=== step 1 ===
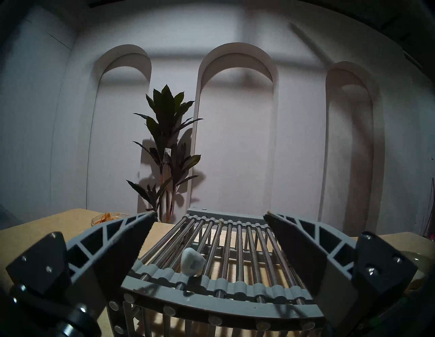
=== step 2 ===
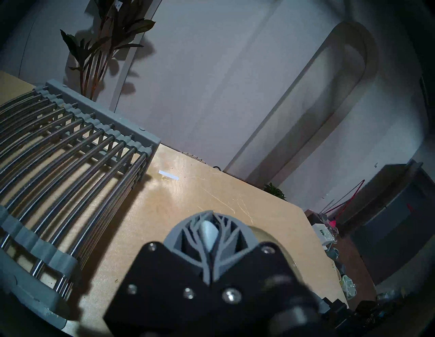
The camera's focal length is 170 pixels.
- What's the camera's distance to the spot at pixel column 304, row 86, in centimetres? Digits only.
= 160
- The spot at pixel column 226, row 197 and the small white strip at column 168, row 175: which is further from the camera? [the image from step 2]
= spot at pixel column 226, row 197
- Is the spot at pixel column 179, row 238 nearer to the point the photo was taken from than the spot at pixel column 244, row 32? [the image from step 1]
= Yes
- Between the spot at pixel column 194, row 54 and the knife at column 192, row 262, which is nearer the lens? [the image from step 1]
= knife at column 192, row 262
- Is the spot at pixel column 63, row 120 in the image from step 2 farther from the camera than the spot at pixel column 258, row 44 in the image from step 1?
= No
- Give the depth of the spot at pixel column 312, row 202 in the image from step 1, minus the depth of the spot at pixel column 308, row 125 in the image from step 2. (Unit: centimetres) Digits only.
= -35
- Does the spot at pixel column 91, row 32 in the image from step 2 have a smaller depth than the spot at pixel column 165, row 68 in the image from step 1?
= Yes
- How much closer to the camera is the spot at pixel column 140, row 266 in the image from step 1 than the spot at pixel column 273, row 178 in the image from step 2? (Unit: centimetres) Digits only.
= 212
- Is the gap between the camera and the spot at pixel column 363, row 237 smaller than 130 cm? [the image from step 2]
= No
